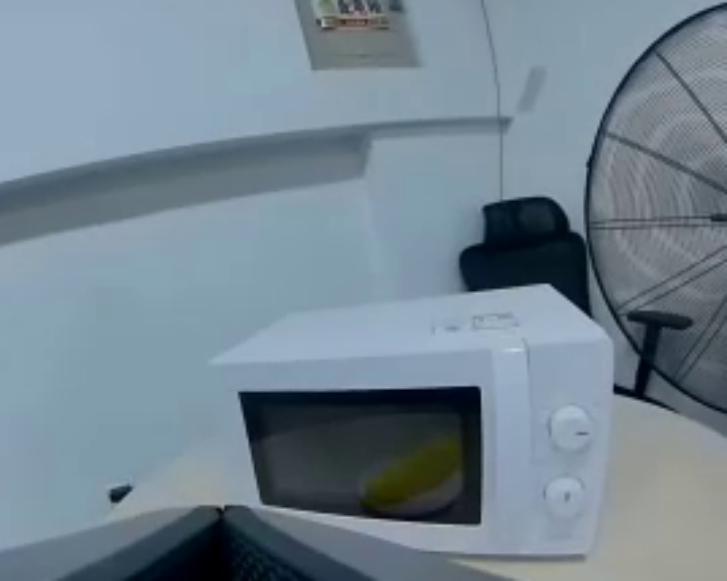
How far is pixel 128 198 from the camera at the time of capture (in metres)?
1.122

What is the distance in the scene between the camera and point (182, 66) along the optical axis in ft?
3.444

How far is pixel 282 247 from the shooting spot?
1371mm

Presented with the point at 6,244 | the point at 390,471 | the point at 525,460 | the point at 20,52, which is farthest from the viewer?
the point at 6,244

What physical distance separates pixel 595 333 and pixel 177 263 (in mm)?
1159

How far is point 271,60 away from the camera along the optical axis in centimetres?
118.3

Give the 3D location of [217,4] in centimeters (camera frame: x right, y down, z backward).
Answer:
(-40.0, -92.1, -109.2)

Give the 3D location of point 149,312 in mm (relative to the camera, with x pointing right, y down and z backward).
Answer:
(-669, 66, -1166)

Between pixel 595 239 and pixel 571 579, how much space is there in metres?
0.730

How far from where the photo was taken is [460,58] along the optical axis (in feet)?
5.041

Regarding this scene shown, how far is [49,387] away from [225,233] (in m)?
0.783

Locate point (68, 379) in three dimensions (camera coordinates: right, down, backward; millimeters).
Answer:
(-917, 287, -1040)

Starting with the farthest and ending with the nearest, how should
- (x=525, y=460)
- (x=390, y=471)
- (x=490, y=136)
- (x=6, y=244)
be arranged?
(x=490, y=136)
(x=6, y=244)
(x=390, y=471)
(x=525, y=460)

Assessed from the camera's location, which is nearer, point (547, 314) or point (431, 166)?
point (547, 314)

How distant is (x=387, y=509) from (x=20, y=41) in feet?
4.777

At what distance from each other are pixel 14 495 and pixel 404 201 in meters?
1.740

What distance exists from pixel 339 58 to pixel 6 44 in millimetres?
1064

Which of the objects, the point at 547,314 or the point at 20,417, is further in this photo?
the point at 20,417

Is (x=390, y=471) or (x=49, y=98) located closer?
(x=390, y=471)

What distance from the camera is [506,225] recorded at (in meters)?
1.526

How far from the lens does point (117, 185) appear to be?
1.104 m

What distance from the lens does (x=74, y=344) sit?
1.048 meters

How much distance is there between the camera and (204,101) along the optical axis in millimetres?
1086
